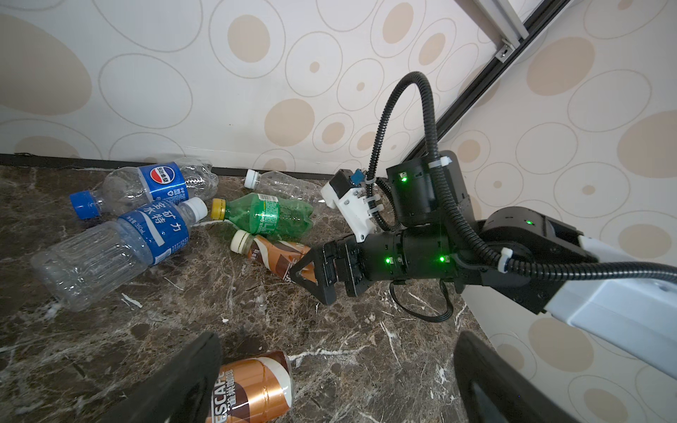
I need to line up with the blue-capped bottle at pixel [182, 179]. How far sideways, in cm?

Close to 21.0 cm left.

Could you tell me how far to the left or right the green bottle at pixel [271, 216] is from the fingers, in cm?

For the green bottle at pixel [271, 216]: 9.6 cm left.

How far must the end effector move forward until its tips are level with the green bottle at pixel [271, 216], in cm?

It's 26.7 cm.

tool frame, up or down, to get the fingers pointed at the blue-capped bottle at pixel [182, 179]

In the gripper's frame, the vertical direction toward the blue-capped bottle at pixel [182, 179] is down.

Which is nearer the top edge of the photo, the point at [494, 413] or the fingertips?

The fingertips are nearer the top of the photo than the point at [494, 413].

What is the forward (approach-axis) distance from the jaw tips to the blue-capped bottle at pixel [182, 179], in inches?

10.0 in in the pointing direction.

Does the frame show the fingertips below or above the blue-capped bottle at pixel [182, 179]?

In the frame, the fingertips are below the blue-capped bottle at pixel [182, 179].

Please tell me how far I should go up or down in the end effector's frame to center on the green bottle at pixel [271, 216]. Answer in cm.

For the arm to point straight at the green bottle at pixel [271, 216], its up/down shift in the tool frame is 8.4 cm down.

